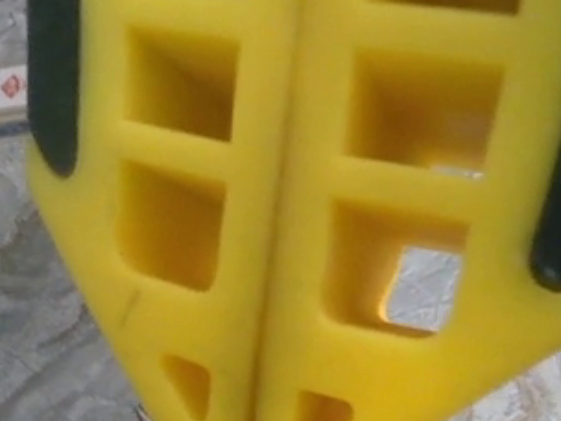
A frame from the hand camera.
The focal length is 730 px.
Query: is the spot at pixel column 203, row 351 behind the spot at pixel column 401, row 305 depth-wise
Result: No.
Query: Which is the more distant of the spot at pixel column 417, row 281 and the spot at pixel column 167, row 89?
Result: The spot at pixel column 417, row 281.
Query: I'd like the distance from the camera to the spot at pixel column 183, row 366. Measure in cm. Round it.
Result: 6 centimeters.
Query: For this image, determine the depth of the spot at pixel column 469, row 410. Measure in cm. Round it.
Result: 28 centimeters.
